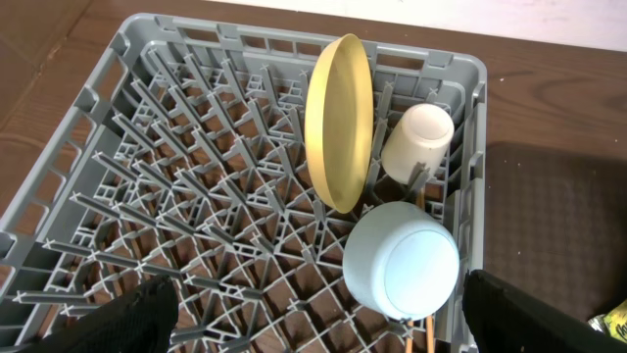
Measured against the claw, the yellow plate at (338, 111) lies right.
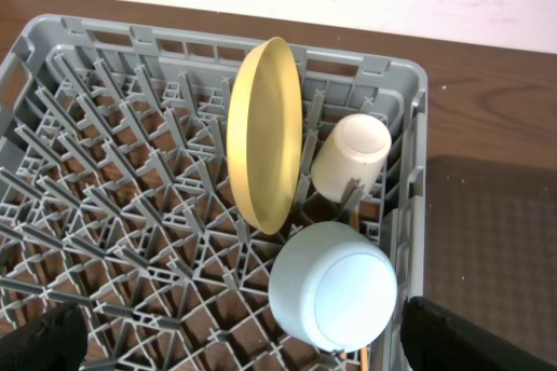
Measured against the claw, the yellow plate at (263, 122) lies right.
